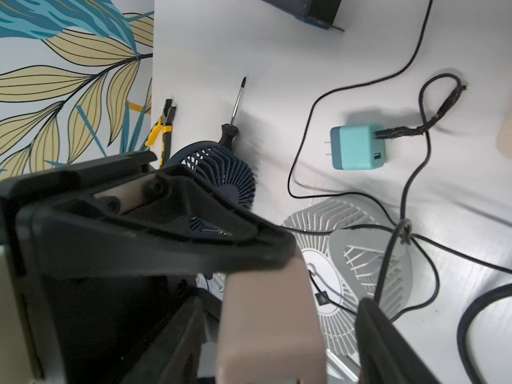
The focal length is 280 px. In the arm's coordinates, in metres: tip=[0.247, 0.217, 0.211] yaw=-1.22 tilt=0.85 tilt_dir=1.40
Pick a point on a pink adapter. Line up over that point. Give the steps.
Pink adapter: pixel (264, 308)
Going straight down, the gripper lands at: (445, 203)
Error right in the picture ≈ 0.013 m (measured in the arm's xy plane; from this camera angle, the point appears left of the landing spot)
Error up in the picture ≈ 0.014 m (measured in the arm's xy plane; from this camera angle, the point appears below the landing spot)
Picture right, in the arm's axes = (cos(yaw), sin(yaw)) = (cos(-1.22), sin(-1.22)) = (0.344, -0.939)
Picture up, in the arm's axes = (-sin(yaw), cos(yaw)) = (0.939, 0.344)
Move = error right × picture right + error up × picture up = 0.013 × (0.344, -0.939) + 0.014 × (0.939, 0.344) = (0.018, -0.007) m
Target = tip + move = (0.247, 0.217) + (0.018, -0.007) = (0.265, 0.210) m
Distance to move = √(0.018² + (-0.007)²) = 0.019 m
Already lined up (within 0.02 m)? 0.019 < 0.02, so yes
